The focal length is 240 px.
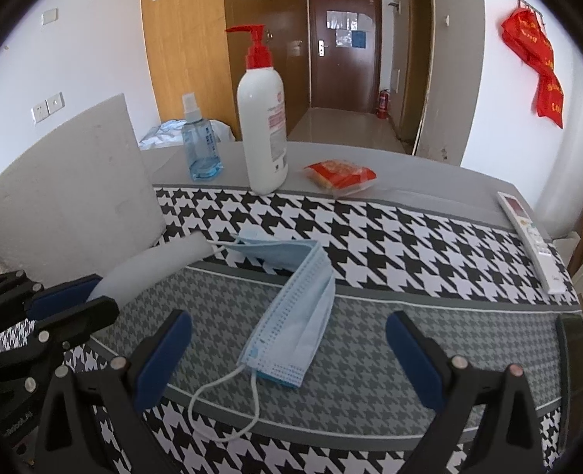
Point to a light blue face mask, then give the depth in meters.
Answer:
(299,314), 0.148 meters

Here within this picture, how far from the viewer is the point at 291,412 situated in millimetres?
118

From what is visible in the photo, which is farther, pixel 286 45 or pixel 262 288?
pixel 286 45

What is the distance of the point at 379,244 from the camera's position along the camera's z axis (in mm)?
218

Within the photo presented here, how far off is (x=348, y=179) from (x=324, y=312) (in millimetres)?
163

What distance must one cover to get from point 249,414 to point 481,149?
1.39 m

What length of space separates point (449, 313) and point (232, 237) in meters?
0.21

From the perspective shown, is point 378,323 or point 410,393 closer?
point 410,393

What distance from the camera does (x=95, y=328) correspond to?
86 mm

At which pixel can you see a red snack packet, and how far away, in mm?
(340, 174), 268 mm

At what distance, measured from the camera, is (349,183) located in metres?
0.26

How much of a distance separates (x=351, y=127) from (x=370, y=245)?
9.369ft

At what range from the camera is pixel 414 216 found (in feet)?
0.81

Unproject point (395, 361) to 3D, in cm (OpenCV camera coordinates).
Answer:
(7.3, 8.6, 13.7)

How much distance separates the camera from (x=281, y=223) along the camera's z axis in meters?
0.24

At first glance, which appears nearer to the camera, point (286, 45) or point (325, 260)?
point (325, 260)

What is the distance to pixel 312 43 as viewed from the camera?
258.1cm

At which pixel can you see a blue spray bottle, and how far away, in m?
[199, 139], 0.282 m

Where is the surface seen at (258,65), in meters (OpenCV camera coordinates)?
(-0.033, -0.174, 0.193)

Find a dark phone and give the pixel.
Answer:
(572, 360)

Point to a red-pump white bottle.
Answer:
(263, 124)

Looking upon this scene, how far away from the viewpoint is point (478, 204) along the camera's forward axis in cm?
26.6

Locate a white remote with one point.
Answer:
(531, 240)
